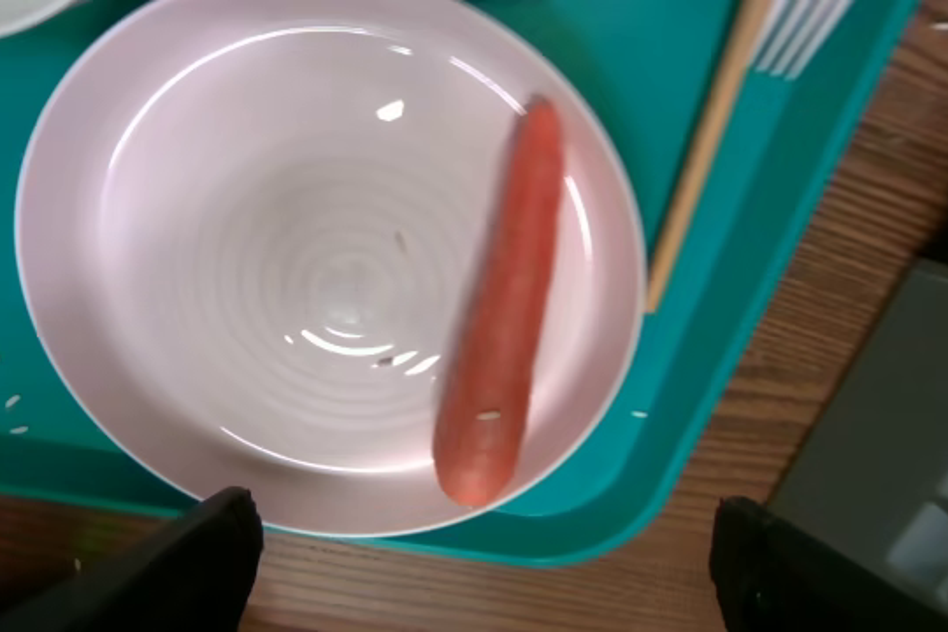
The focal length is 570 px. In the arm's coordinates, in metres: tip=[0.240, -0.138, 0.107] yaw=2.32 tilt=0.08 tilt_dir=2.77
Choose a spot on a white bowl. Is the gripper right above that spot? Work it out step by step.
White bowl: at (262, 169)
Going straight down, the gripper lands at: (463, 286)
Offset right in the picture ≈ -0.062 m
Offset up in the picture ≈ 0.040 m
Picture right, in the arm's axes = (cos(yaw), sin(yaw)) = (cos(2.32), sin(2.32)) = (-0.681, 0.732)
Picture up, in the arm's axes = (-sin(yaw), cos(yaw)) = (-0.732, -0.681)
Move = offset right × picture right + offset up × picture up = -0.062 × (-0.681, 0.732) + 0.040 × (-0.732, -0.681) = (0.013, -0.073) m
Goal = tip + move = (0.240, -0.138) + (0.013, -0.073) = (0.253, -0.211) m
Distance to move = √(0.013² + (-0.073)²) = 0.074 m
Lined up (within 0.02 m)? 0.074 ≥ 0.02, so no
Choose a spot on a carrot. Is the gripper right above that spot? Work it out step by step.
Carrot: at (483, 402)
Going straight down, the gripper lands at: (463, 286)
Offset right in the picture ≈ 0.006 m
Offset up in the picture ≈ -0.035 m
Picture right, in the arm's axes = (cos(yaw), sin(yaw)) = (cos(2.32), sin(2.32)) = (-0.681, 0.732)
Picture up, in the arm's axes = (-sin(yaw), cos(yaw)) = (-0.732, -0.681)
Move = offset right × picture right + offset up × picture up = 0.006 × (-0.681, 0.732) + (-0.035) × (-0.732, -0.681) = (0.022, 0.028) m
Goal = tip + move = (0.240, -0.138) + (0.022, 0.028) = (0.262, -0.110) m
Distance to move = √(0.022² + 0.028²) = 0.036 m
Lined up (within 0.02 m)? 0.036 ≥ 0.02, so no
